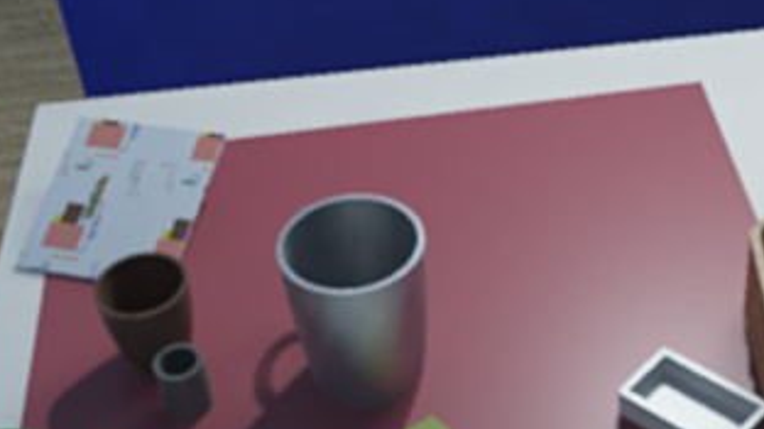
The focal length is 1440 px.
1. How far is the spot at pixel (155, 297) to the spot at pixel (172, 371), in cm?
about 7cm
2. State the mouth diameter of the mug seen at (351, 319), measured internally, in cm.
about 8cm
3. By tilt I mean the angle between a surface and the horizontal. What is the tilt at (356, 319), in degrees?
about 88 degrees
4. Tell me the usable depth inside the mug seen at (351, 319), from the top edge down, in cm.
about 10cm
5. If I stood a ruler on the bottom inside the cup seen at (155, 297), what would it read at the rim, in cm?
about 6cm
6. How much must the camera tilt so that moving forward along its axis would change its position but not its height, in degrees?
about 40 degrees
